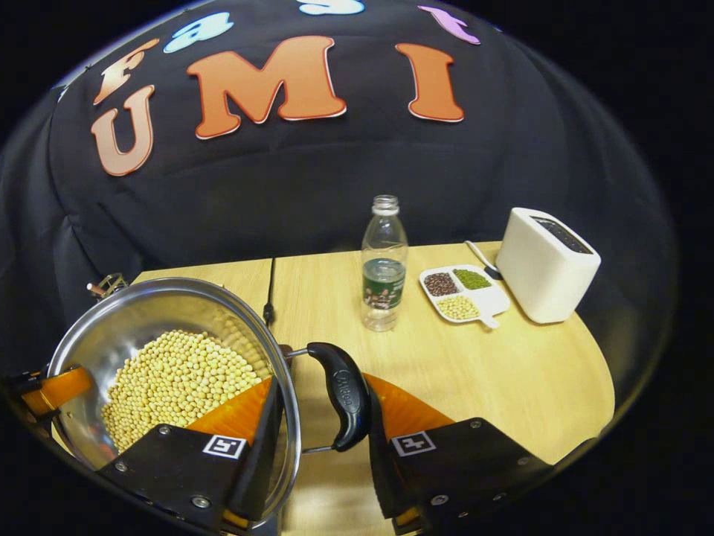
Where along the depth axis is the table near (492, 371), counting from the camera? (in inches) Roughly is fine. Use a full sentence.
The range from the camera to the table near (492, 371) is 11 inches.

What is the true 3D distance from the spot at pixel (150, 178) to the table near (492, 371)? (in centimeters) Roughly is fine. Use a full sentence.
A string stretched from the spot at pixel (150, 178) to the table near (492, 371) would measure 83 centimeters.

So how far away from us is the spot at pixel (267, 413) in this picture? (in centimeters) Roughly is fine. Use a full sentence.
From the viewpoint of this photo, the spot at pixel (267, 413) is 9 centimeters away.

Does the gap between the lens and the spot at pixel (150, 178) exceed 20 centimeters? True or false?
True

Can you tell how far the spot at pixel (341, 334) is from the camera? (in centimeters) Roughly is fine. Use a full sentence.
Relative to the camera, the spot at pixel (341, 334) sits at a depth of 35 centimeters.

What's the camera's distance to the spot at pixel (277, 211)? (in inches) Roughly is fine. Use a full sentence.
The distance from the camera to the spot at pixel (277, 211) is 20 inches.

